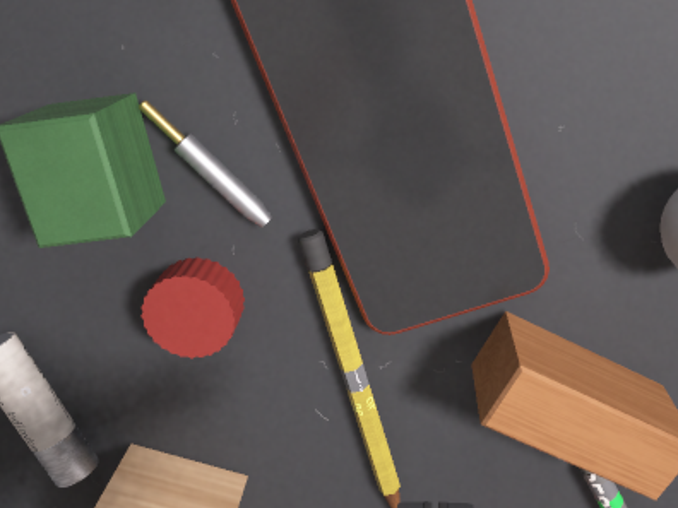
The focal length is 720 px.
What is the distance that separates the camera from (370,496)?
0.315 meters

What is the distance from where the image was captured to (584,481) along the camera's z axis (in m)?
0.303

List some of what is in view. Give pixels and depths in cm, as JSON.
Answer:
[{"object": "pencil", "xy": [350, 361], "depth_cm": 27.9}, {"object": "phone", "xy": [392, 125], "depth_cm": 24.2}, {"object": "plug", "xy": [211, 170], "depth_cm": 25.5}, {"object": "block", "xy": [579, 407], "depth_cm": 23.9}, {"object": "cap", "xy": [194, 308], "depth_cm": 26.7}]

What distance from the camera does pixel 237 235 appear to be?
27.2cm

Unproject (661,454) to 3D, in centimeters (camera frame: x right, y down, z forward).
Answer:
(11.5, 7.1, 24.4)

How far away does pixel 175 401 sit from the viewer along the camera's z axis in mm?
304

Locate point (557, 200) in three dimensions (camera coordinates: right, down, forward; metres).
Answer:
(0.080, -0.019, 0.255)

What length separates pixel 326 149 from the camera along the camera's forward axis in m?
0.248

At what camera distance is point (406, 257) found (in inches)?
10.26

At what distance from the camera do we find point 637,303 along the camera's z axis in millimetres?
268

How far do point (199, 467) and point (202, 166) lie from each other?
0.134 metres

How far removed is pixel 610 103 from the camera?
240 mm
